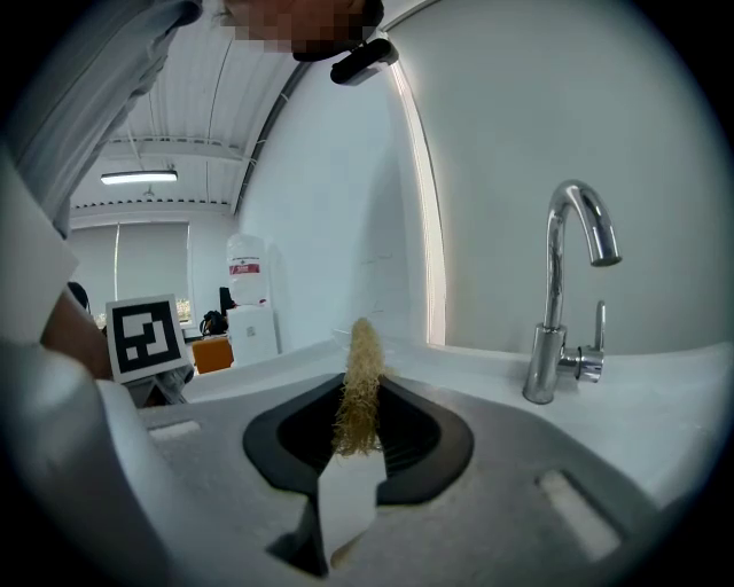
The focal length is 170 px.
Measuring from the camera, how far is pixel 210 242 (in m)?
2.48

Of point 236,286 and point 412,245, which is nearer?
point 412,245

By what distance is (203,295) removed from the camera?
239.6 centimetres

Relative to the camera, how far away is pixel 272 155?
1.17m

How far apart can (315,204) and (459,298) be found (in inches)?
24.61

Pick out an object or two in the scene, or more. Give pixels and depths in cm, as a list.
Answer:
- sponge (360,377): 9.2 cm

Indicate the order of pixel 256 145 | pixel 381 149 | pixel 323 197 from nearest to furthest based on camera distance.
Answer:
pixel 381 149 < pixel 323 197 < pixel 256 145

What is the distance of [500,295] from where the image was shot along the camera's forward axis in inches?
13.67

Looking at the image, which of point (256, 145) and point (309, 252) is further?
point (256, 145)

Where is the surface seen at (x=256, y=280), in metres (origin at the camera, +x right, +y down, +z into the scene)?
(-0.708, -0.061, 1.015)

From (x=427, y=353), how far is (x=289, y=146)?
4.506 feet

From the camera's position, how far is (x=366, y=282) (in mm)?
466

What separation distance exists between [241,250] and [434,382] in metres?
1.21

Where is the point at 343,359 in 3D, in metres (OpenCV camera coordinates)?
(-0.058, 0.183, 0.433)

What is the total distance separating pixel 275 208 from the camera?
1.02m

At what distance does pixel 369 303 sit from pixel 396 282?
10.2 centimetres

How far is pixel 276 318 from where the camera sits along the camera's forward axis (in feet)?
3.38

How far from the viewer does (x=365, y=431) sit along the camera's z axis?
0.269ft
